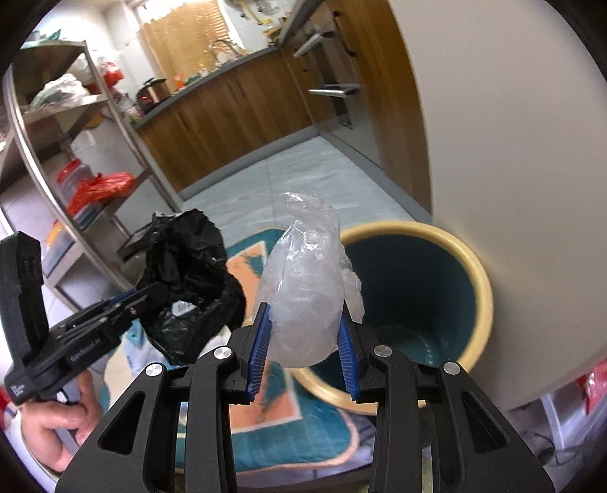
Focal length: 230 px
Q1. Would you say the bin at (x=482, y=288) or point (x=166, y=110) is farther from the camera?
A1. point (x=166, y=110)

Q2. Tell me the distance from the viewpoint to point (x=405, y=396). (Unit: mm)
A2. 54 mm

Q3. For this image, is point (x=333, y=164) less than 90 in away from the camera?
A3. yes

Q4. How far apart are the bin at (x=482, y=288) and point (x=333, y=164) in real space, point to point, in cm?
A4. 109.3 cm

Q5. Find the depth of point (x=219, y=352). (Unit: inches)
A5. 3.0 in

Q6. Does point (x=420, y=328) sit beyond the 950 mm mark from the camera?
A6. no

